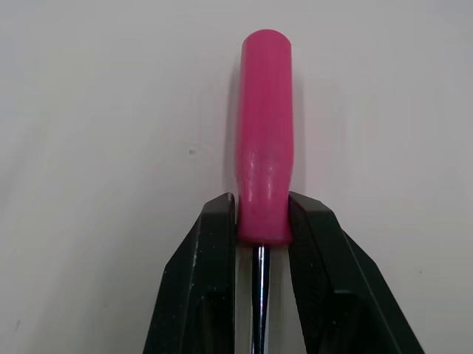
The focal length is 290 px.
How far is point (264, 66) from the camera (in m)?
0.106
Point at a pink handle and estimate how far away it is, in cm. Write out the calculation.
Position in the image: (264, 149)
Edge pixels: (237, 136), (292, 136)
Size in pixels = 292 − 237 = 55 px
Physical size ≈ 1.9 cm
Distance from the camera = focal length × physical size ÷ size in pixels = 290 × 1.9 ÷ 55 = 10.0 cm
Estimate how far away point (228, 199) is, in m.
0.088
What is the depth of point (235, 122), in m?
0.126
